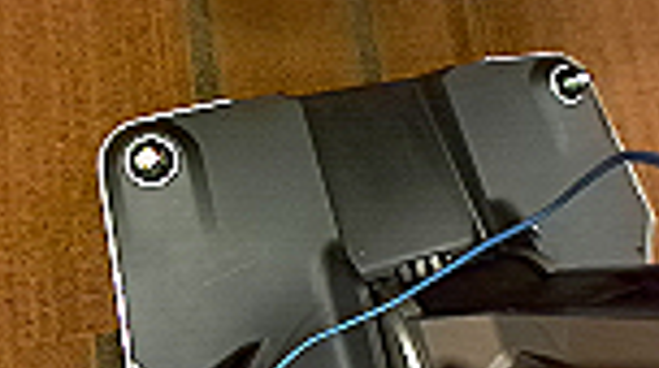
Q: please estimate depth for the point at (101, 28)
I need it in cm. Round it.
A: 66 cm
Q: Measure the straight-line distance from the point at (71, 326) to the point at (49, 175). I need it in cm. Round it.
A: 24 cm
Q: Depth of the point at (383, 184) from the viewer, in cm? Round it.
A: 48 cm
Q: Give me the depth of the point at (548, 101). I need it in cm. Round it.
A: 54 cm
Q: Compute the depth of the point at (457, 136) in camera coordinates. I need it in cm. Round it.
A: 51 cm
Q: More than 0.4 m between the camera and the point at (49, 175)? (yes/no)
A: Yes
